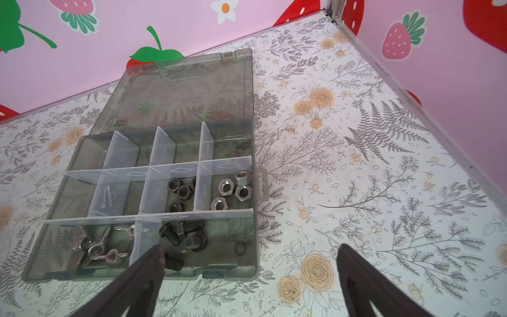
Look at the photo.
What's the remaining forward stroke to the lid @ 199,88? 34.1 cm.
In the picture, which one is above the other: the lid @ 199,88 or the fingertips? The lid @ 199,88.
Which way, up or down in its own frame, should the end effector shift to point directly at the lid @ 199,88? Up.
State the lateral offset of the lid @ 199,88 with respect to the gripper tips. 11.3 cm left.
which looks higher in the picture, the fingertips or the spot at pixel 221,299 The fingertips.
